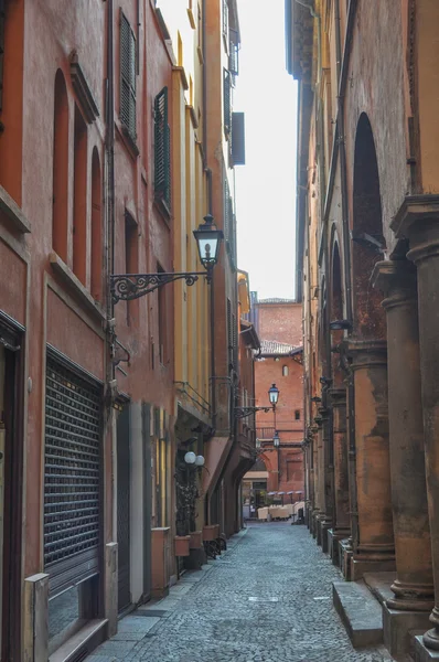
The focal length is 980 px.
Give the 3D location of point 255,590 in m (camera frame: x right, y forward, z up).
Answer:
(0.62, 16.91, -4.50)

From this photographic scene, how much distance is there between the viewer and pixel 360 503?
559 inches

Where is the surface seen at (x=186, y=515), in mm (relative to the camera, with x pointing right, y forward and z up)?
(-687, 20594, -3902)

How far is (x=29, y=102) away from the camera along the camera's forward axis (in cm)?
809

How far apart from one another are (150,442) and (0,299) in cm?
833

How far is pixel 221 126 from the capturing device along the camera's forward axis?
2886cm

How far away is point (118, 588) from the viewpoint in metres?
12.7

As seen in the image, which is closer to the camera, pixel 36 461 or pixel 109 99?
pixel 36 461

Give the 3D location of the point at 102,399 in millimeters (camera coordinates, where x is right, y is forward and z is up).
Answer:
(-1377, 11430, -808)

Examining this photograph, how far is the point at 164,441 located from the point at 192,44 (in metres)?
12.6

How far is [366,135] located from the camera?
13.8 metres

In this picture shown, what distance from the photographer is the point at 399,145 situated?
9.00 m

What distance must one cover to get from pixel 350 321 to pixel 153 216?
3.86 metres

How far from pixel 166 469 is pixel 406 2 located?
10.6 meters

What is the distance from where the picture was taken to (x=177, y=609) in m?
13.9

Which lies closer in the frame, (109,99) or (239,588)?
(109,99)

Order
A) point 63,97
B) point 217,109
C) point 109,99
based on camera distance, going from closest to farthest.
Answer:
point 63,97
point 109,99
point 217,109

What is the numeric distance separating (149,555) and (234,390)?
1677 centimetres

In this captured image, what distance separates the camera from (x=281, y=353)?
75062 mm

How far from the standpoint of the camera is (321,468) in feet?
97.6

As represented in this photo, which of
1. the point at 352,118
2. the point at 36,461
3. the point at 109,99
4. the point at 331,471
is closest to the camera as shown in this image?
the point at 36,461

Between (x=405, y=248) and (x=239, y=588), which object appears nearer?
(x=405, y=248)

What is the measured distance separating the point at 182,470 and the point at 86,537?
10179mm
